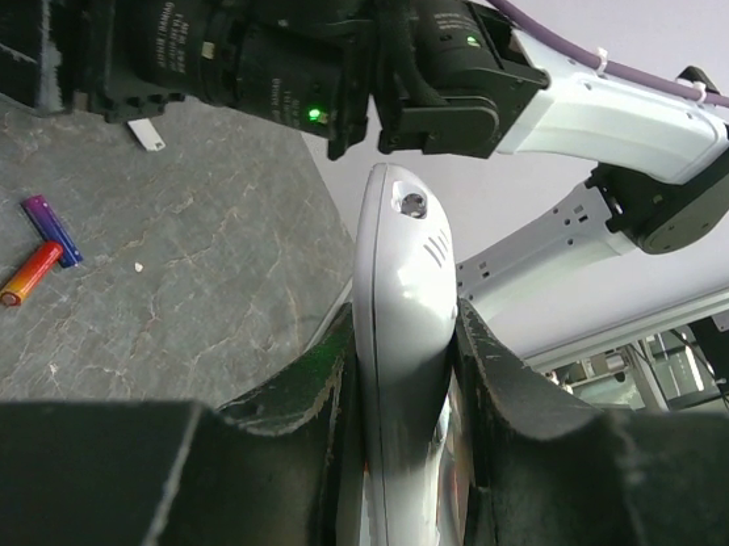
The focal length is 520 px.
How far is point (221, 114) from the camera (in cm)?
55.5
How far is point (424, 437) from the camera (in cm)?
10.7
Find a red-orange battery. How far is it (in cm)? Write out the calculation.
Pixel: (22, 282)
Opposite edges: (4, 304), (58, 244)
Size in pixels = √((58 − 4)² + (304 − 244)²) = 81 px
True size ≈ 4.2 cm
Depth = focal length × true size ÷ size in pixels = 520 × 4.2 ÷ 81 = 27.0 cm
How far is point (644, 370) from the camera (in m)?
1.040
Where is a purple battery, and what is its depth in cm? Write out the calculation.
Pixel: (34, 206)
Opposite edges: (29, 197), (75, 265)
Size in pixels = √((75 − 29)² + (265 − 197)²) = 82 px
True size ≈ 4.3 cm
Depth = focal length × true size ÷ size in pixels = 520 × 4.3 ÷ 82 = 27.3 cm
